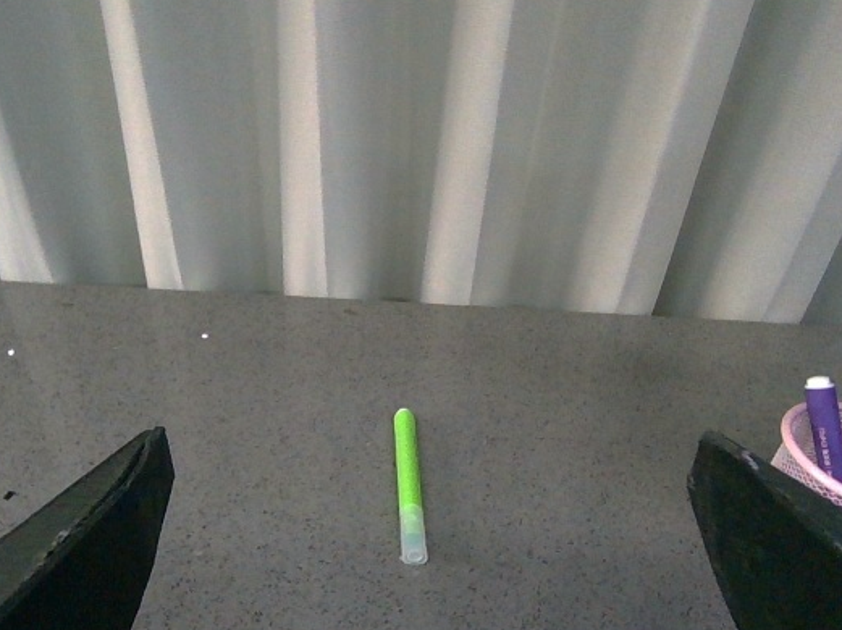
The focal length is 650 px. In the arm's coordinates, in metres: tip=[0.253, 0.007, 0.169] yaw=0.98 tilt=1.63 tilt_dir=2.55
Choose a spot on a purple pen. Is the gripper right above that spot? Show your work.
Purple pen: at (821, 393)
Where the gripper would land: below the image
Error right in the image ≈ 0.268 m
Error up in the image ≈ 0.242 m
Image right, in the arm's axes = (cos(yaw), sin(yaw)) = (cos(0.98), sin(0.98)) = (0.557, 0.830)
Image up, in the arm's axes = (-sin(yaw), cos(yaw)) = (-0.830, 0.557)
Move = error right × image right + error up × image up = 0.268 × (0.557, 0.830) + 0.242 × (-0.830, 0.557) = (-0.052, 0.357) m
New position = tip + move = (0.253, 0.007) + (-0.052, 0.357) = (0.201, 0.364) m
Length of the move = √((-0.052)² + 0.357²) = 0.361 m
Lined up (within 0.02 m)? 0.361 ≥ 0.02, so no
